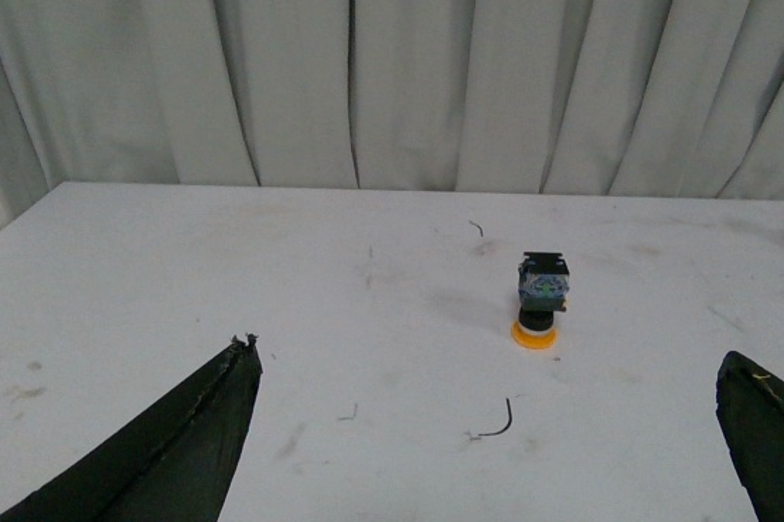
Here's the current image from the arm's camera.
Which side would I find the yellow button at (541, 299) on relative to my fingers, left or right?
Right.
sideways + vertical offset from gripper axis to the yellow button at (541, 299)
Right 7.9 cm and down 20.1 cm.
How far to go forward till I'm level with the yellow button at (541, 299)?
About 27.9 cm.
